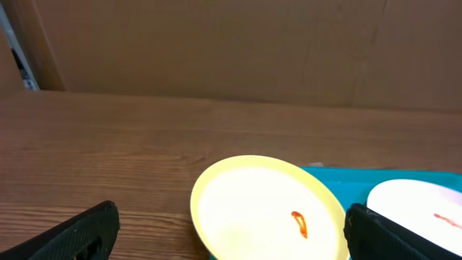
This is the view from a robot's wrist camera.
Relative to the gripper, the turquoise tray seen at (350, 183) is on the right.
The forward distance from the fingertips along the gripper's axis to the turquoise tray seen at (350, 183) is 21.6 cm.
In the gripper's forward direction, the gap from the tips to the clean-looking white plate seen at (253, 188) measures 18.6 cm.
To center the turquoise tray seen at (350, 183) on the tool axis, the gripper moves 18.2 cm right and 15.8 cm down.
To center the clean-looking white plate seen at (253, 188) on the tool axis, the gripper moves 2.9 cm right and 14.2 cm down.
